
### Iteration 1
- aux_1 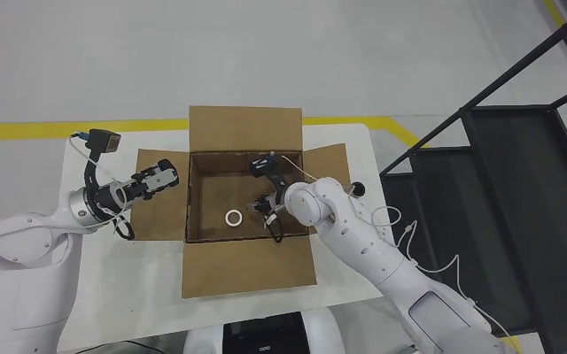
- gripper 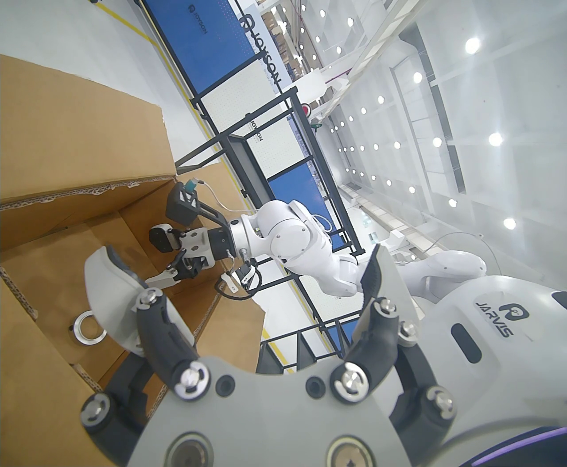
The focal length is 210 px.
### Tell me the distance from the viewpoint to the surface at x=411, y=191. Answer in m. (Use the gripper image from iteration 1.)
That's 5.64 m.

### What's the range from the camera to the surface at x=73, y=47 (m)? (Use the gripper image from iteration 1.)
I'd say 1.24 m.


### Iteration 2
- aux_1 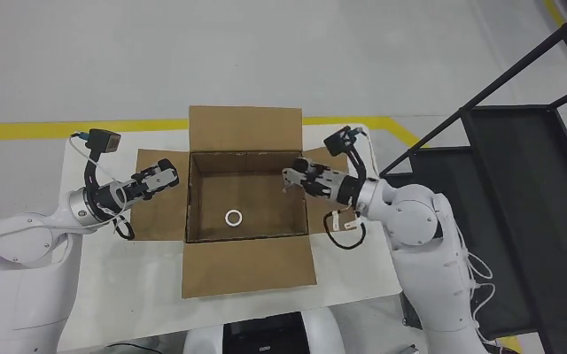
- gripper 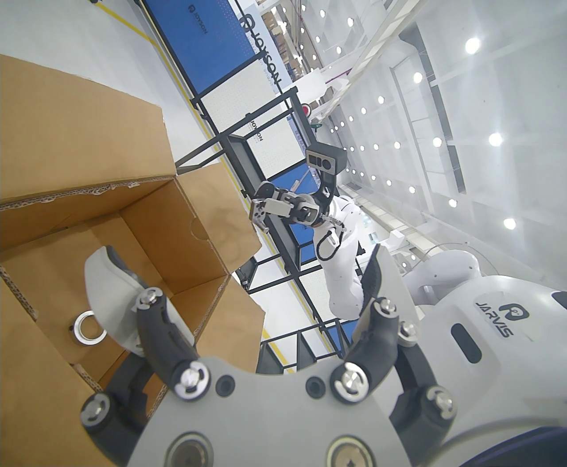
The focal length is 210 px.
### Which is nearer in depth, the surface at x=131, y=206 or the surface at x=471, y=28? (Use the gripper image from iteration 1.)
The nearer one is the surface at x=131, y=206.


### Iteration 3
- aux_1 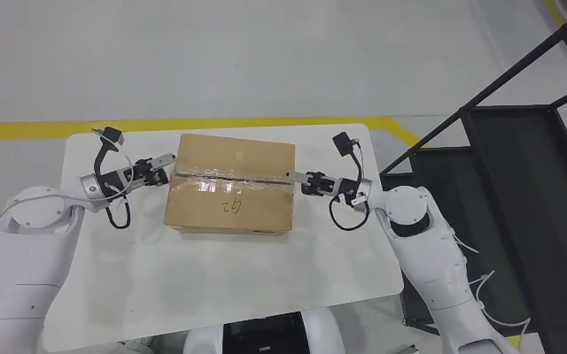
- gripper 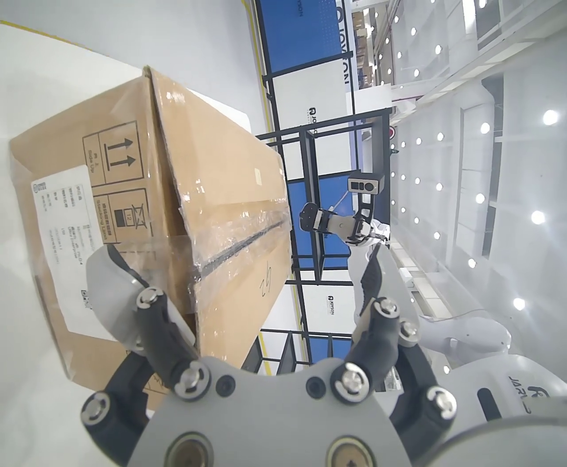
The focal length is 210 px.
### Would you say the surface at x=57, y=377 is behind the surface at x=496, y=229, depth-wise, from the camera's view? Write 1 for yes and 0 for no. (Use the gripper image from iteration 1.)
0

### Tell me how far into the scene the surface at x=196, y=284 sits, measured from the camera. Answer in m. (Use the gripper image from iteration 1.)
About 0.46 m from the camera.

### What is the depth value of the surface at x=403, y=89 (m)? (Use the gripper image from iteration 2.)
The camera is 4.46 m from the surface at x=403, y=89.

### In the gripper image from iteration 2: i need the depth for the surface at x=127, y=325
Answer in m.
Approximately 0.08 m.

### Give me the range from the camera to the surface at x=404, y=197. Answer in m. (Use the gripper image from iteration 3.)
6.04 m, roughly.

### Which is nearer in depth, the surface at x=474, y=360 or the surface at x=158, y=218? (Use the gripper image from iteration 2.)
Pretty sure it's the surface at x=474, y=360.

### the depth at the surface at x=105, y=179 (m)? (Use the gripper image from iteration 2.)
I'd say 0.24 m.

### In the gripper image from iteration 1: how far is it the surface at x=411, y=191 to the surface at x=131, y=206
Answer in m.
I'd say 6.74 m.

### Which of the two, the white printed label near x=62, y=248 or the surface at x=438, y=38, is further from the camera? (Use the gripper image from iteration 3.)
The surface at x=438, y=38 is farther.

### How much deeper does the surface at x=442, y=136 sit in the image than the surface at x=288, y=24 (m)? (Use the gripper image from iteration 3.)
About 2.28 m.

